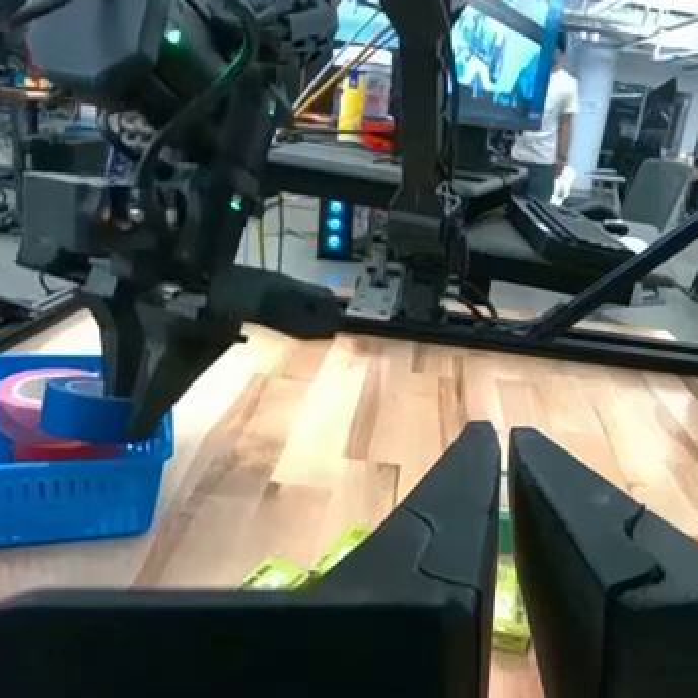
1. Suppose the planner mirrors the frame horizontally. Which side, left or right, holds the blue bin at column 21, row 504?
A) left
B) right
B
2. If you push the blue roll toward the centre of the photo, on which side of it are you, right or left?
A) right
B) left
B
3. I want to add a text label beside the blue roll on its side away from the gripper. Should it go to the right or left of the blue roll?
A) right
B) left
B
